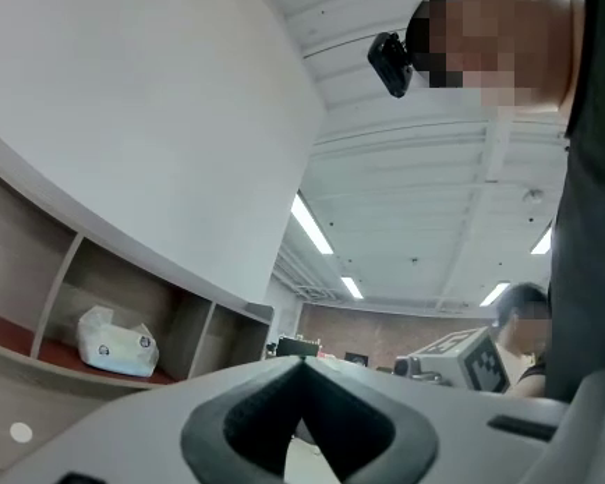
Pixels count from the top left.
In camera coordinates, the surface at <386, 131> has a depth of 1.7 m.
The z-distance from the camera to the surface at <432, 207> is 2.3 m.
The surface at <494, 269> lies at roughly 2.8 m from the camera.
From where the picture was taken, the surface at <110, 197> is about 0.4 m away.
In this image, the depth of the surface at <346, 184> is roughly 2.4 m.
